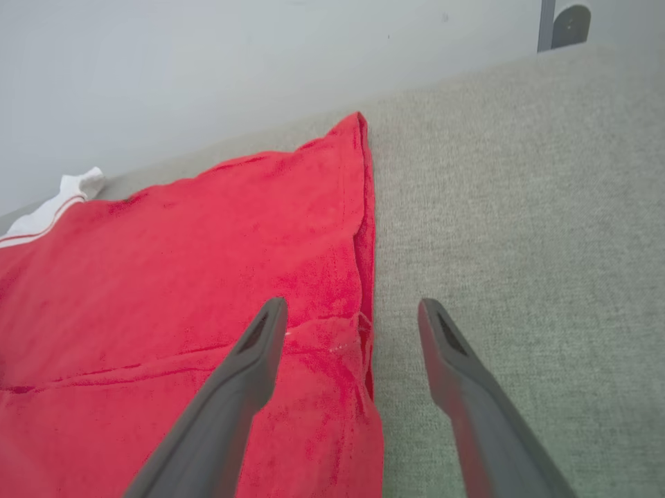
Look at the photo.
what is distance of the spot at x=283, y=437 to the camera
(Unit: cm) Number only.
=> 15.1
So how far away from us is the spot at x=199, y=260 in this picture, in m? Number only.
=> 0.231
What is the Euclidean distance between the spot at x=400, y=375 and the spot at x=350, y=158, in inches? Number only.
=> 5.5
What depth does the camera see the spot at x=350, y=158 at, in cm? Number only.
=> 22.6
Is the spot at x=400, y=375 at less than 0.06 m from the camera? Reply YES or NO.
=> NO
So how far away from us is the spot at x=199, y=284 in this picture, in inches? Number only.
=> 8.6
